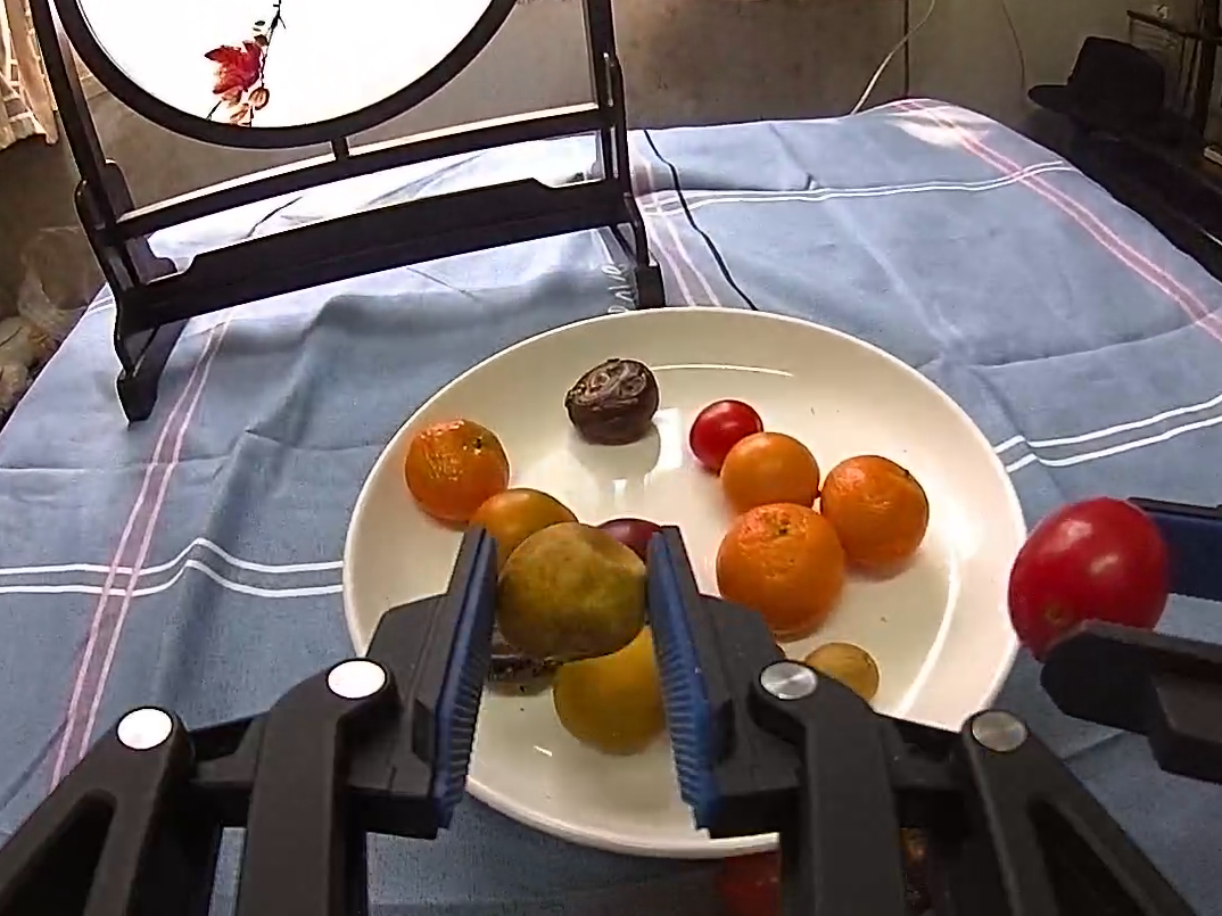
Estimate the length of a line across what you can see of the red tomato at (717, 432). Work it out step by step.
Physical size ≈ 3.0 cm
Opposite edges: (694, 454), (748, 405)
Size in pixels = √((748 - 694)² + (454 - 405)²) = 73 px
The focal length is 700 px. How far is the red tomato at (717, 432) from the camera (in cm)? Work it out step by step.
Depth = focal length × physical size / size in pixels = 700 × 3.0 / 73 = 28.8 cm
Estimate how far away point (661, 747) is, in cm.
20.0
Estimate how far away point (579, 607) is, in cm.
11.4
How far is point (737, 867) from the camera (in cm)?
15.1
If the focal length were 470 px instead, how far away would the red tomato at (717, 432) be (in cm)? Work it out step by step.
Depth = focal length × physical size / size in pixels = 470 × 3.0 / 73 = 19.3 cm
